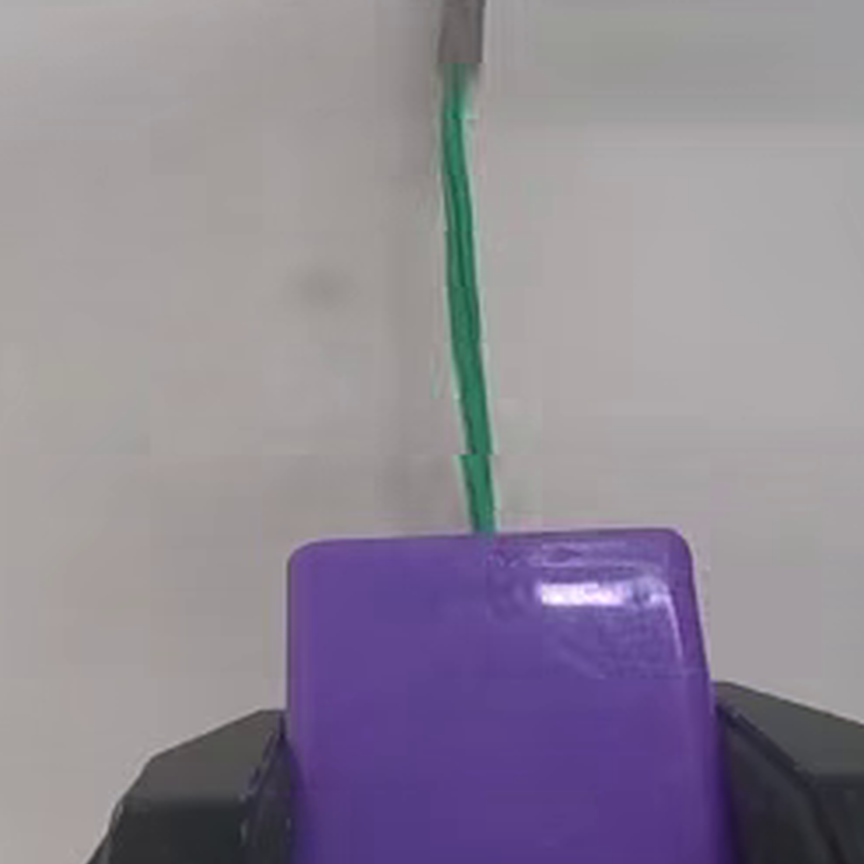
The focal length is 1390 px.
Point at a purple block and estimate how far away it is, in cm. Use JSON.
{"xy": [501, 701], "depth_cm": 9.0}
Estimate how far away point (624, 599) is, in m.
0.093
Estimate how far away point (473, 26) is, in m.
0.169
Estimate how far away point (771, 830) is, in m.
0.078
